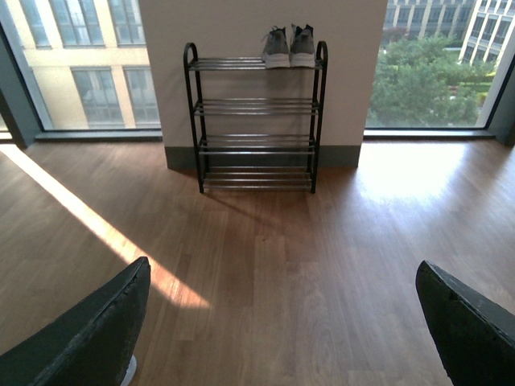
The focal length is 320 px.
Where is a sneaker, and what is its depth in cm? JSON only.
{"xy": [274, 55], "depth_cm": 124.3}
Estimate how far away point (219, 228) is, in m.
1.160
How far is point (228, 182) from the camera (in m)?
1.453
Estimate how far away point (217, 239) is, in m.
1.109
